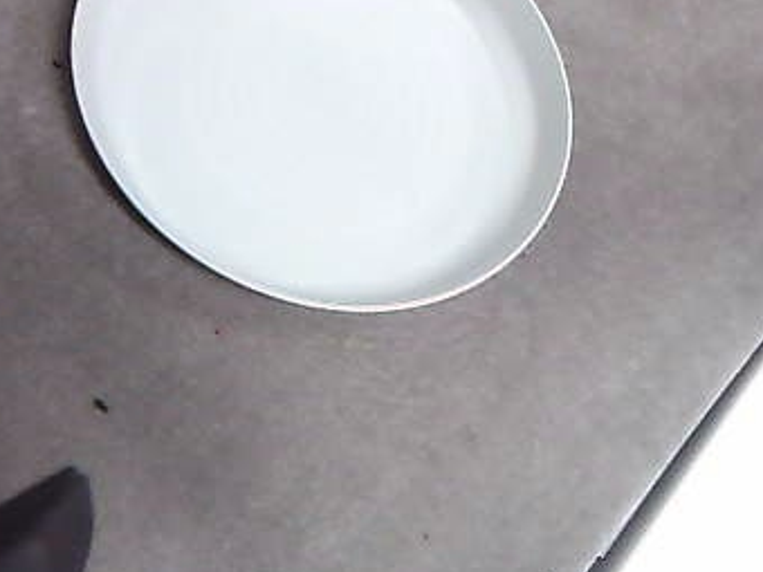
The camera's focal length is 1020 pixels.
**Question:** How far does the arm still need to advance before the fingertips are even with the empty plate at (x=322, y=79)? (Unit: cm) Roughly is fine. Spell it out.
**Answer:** twenty-eight centimetres

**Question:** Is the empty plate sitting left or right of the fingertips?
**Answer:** left

